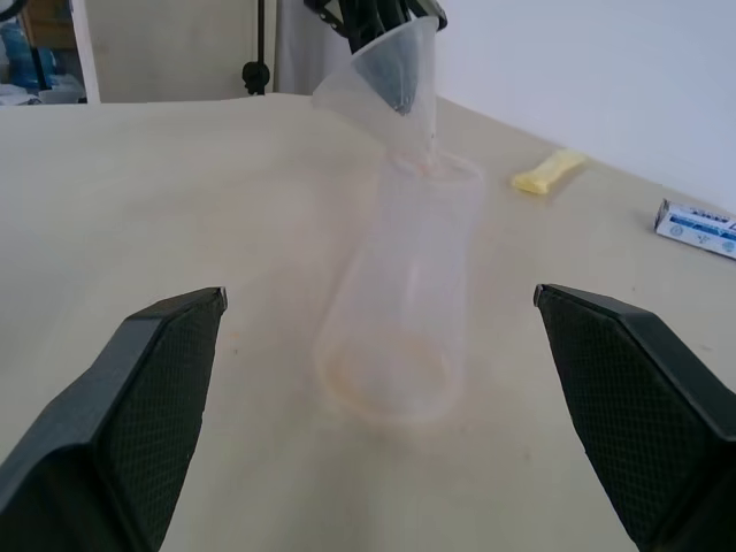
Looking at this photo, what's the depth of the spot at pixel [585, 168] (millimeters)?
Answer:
That's 707 mm.
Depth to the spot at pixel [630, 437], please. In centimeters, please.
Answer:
Roughly 6.9 cm.
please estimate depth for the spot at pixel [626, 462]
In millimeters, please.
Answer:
70 mm, roughly.
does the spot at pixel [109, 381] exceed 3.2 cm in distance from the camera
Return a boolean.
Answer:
true
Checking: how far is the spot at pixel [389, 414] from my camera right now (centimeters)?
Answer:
24.7 cm.
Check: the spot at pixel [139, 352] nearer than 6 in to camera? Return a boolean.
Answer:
true
